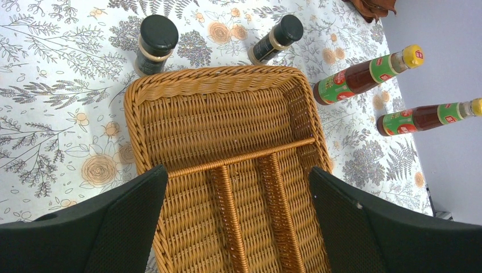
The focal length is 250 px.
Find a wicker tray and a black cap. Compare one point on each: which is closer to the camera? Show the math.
Wicker tray: at (223, 121), depth ≈ 39.4 cm
Black cap: at (160, 34), depth ≈ 26.7 cm
Compare the depths: 26.7 < 39.4
Closer: black cap
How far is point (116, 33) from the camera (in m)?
0.345
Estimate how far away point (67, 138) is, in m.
0.301
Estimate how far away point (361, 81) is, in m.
0.414
